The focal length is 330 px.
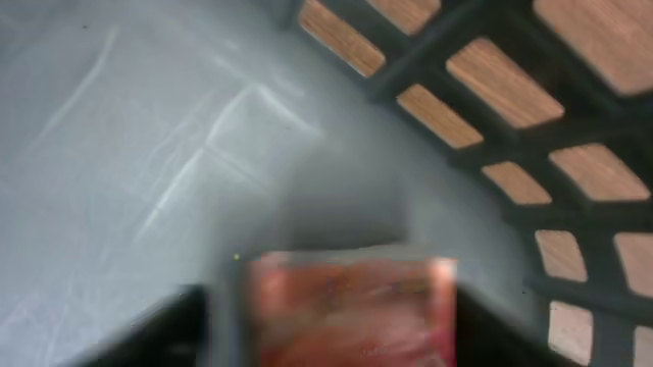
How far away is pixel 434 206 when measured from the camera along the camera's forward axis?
0.356 ft

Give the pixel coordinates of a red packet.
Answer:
(347, 305)

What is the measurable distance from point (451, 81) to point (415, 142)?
0.096 feet

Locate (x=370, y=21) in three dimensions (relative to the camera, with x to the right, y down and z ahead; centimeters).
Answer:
(0.9, -3.6, 7.3)

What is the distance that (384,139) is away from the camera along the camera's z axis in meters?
0.10

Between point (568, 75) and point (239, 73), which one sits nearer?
point (568, 75)

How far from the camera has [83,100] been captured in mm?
91

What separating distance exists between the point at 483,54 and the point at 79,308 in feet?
0.38

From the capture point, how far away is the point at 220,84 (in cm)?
9.8

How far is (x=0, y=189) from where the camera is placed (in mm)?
86

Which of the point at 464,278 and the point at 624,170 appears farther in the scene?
the point at 464,278

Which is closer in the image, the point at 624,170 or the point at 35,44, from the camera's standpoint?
the point at 624,170

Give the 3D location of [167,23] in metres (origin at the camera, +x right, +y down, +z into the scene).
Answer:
(-0.047, -0.047, 0.096)

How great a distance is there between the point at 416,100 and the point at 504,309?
78 mm

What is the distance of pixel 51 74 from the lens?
9.0 cm

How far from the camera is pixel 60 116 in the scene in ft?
0.29

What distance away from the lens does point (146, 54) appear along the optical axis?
9.5 centimetres

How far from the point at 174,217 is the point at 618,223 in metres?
0.11
